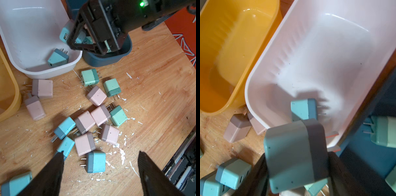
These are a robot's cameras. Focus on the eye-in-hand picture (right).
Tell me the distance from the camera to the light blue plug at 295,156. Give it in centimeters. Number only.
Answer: 7.8
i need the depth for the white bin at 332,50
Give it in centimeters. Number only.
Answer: 21.6
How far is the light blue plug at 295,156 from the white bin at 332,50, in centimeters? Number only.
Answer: 20.0
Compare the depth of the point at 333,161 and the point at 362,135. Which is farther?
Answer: point at 362,135
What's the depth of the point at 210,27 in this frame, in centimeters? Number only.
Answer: 24.6
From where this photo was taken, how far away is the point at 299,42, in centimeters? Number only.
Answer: 23.4
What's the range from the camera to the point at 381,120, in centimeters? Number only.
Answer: 16.2
